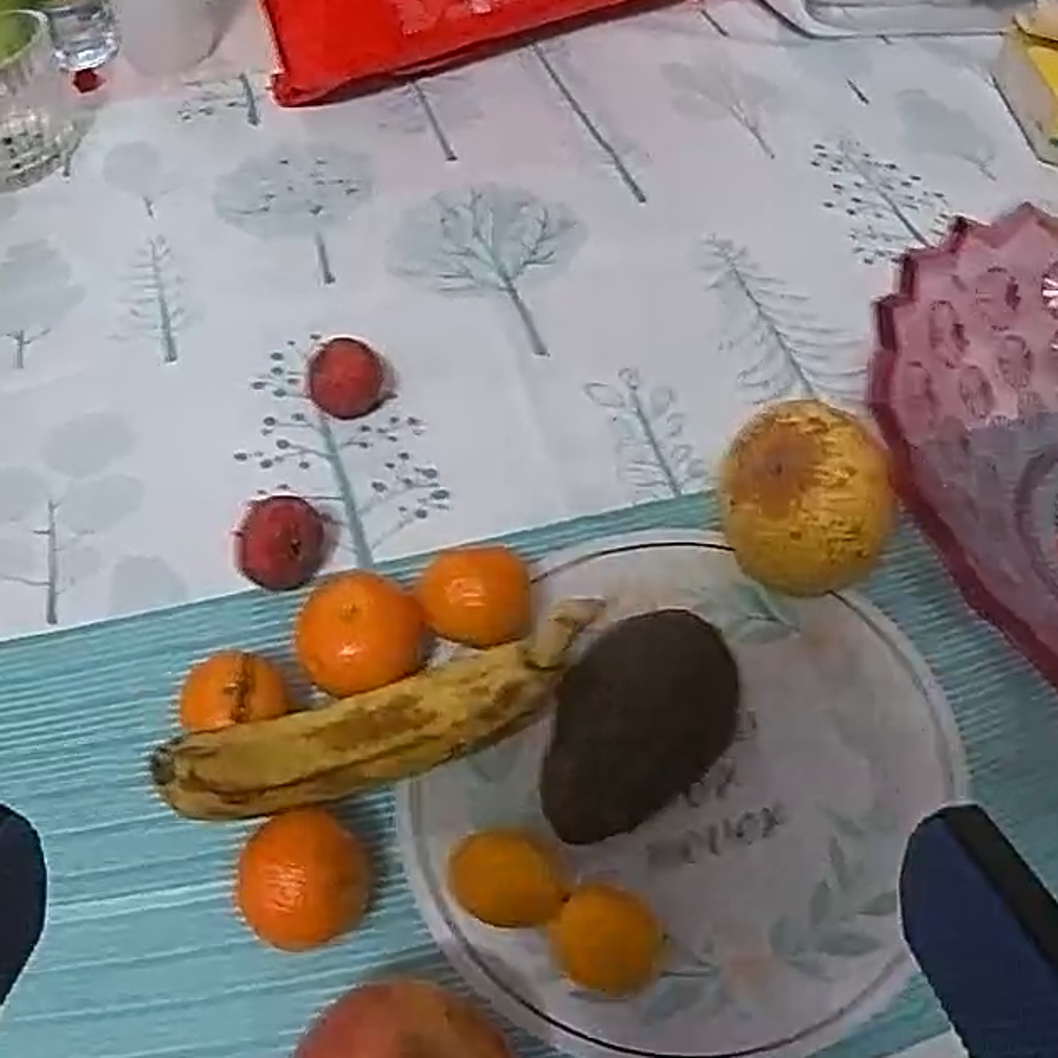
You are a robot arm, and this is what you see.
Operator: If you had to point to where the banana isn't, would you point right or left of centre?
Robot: Right.
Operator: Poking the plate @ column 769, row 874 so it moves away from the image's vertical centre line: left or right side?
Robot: Left.
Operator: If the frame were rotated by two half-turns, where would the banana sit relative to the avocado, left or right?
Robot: Left.
